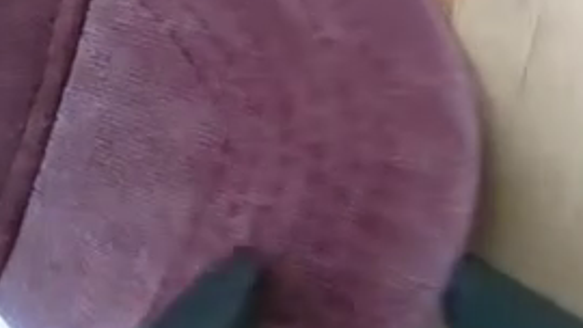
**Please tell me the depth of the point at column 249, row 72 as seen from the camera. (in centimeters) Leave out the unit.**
11.4

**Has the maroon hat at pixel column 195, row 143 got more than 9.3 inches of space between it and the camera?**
no

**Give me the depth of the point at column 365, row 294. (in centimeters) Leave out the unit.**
10.8

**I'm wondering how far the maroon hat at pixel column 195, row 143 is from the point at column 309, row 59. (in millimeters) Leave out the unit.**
26

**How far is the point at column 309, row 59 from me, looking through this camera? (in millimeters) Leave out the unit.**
109

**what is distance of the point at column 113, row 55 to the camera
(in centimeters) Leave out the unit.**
13.0

